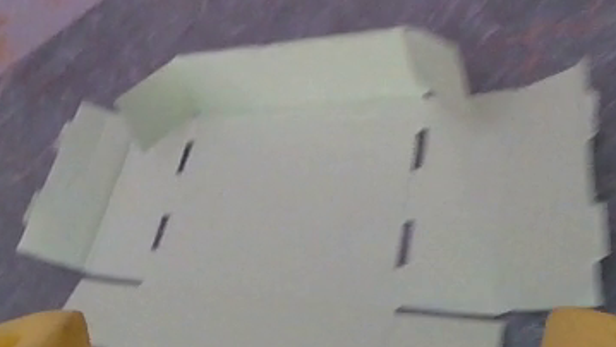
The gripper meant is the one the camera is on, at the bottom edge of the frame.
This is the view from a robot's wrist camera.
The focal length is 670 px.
Question: Can you tell me the distance from the gripper's fingers to the paper box located at x=306, y=231?
Answer: ~227 mm.

